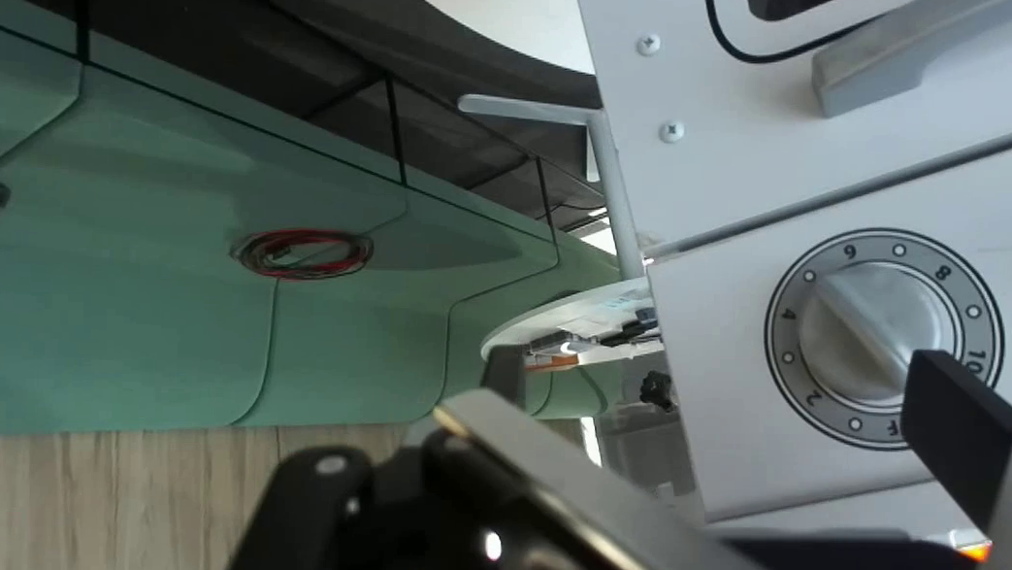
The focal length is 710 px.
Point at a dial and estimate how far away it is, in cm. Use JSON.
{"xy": [879, 296], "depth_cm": 18.9}
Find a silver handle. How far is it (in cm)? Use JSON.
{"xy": [871, 65], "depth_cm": 18.7}
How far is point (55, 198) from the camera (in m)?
1.382
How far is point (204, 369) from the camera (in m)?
1.811
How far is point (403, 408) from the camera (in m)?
2.378
